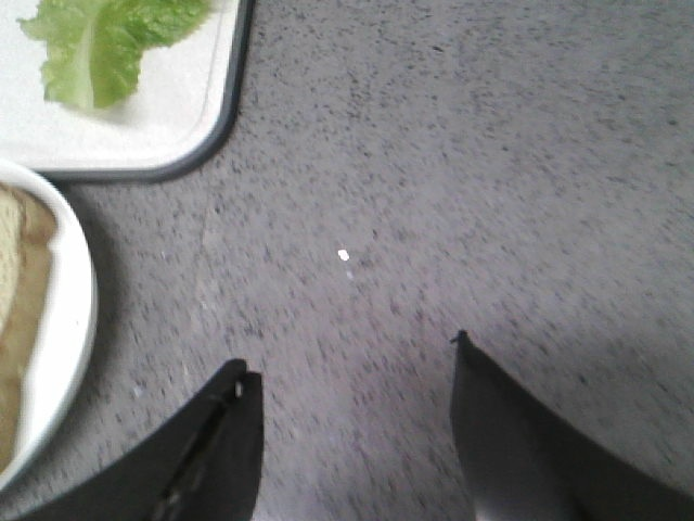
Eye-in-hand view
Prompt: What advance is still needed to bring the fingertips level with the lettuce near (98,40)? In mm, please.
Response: Around 223mm forward.

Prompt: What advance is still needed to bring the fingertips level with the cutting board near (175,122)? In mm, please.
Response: Around 203mm forward.

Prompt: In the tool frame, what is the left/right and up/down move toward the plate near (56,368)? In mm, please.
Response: Go 136mm left and 68mm down.

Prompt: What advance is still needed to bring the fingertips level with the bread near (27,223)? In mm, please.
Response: Around 152mm forward.

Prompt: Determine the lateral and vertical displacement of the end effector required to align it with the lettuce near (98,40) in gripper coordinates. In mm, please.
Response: It's 142mm left and 74mm up.

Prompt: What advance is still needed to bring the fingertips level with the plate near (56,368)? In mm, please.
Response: Around 114mm forward.

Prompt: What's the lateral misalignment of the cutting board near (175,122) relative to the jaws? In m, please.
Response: 0.098m left, approximately.

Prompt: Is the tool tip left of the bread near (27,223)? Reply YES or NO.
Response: NO

